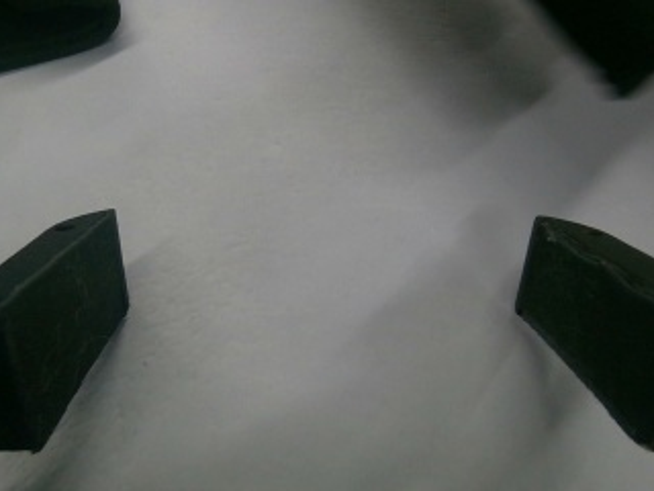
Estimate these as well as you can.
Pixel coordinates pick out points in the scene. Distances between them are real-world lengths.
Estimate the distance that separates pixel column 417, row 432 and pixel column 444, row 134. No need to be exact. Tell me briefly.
Straight line: 3 in.

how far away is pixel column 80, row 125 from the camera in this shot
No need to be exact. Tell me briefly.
4 in.

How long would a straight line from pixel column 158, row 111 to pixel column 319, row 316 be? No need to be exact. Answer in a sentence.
My estimate is 3 in.

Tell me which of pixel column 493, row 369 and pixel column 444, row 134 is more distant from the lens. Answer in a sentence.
Pixel column 444, row 134 is the more distant one.

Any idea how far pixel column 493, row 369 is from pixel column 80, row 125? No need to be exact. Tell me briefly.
5 in or so.

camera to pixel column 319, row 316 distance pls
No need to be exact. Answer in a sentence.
The depth is 4 in.

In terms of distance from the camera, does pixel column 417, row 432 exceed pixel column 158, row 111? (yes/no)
no

